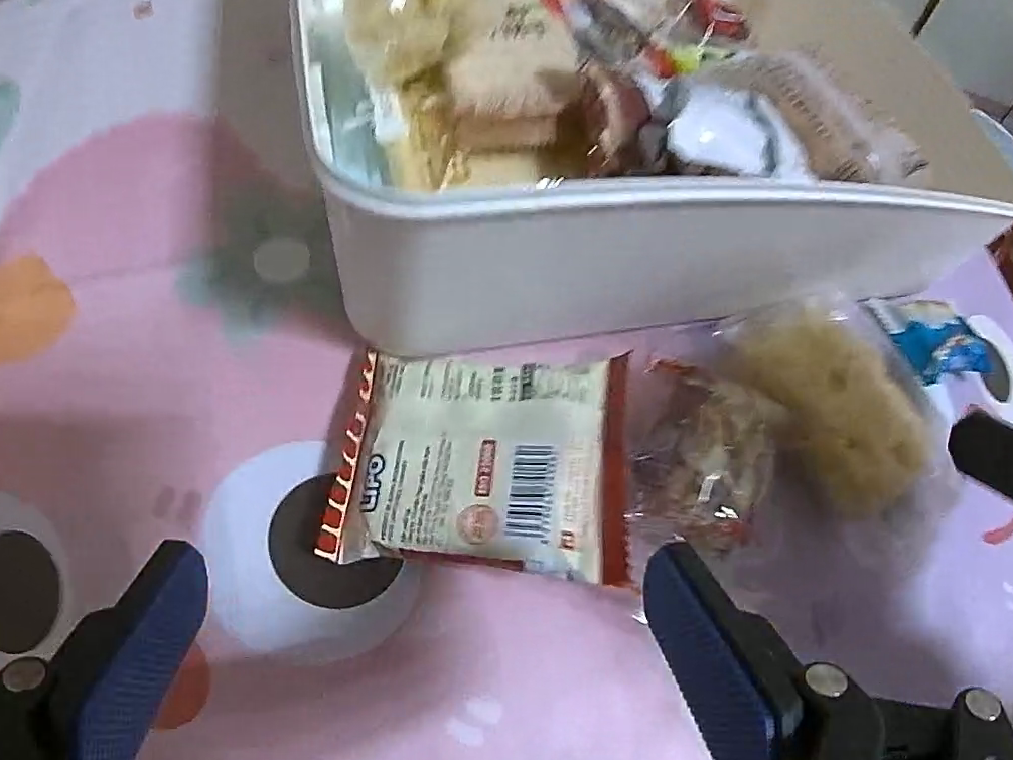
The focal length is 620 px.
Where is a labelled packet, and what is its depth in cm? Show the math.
Location: (458, 458)
Edges: (339, 463), (626, 470)
Size in the image = sqrt((626 - 339)**2 + (470 - 463)**2) = 287 px
Physical size ~ 8.1 cm
Depth = focal length * physical size / size in the image = 620 * 8.1 / 287 = 17.5 cm
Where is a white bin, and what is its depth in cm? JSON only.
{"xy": [435, 272], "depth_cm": 15.1}
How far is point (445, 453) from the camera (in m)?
0.173
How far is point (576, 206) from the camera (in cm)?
13.1
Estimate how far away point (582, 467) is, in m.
0.161
